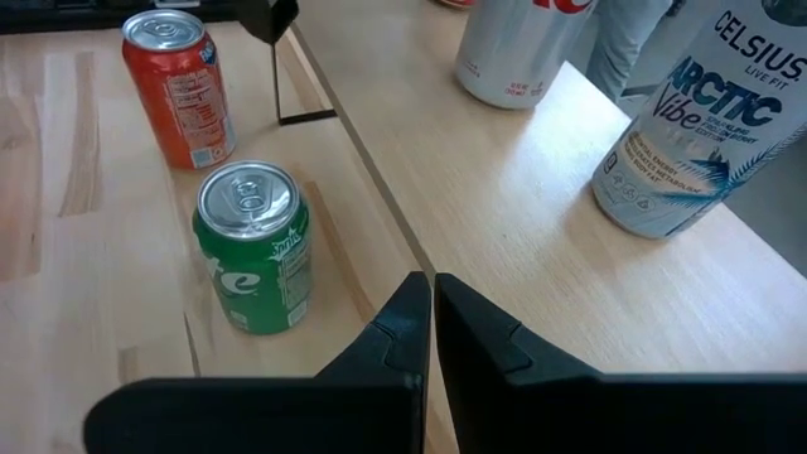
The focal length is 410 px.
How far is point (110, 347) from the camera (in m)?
0.28
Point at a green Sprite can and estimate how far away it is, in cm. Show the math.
Location: (254, 246)
Endpoints: (201, 249), (310, 246)
Size in pixels = sqrt((310 - 201)^2 + (249 - 246)^2) = 109 px
Physical size: about 5.7 cm
Depth = focal length * physical size / size in pixels = 410 * 5.7 / 109 = 21.4 cm
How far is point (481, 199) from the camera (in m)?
0.22
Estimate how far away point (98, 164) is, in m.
0.36
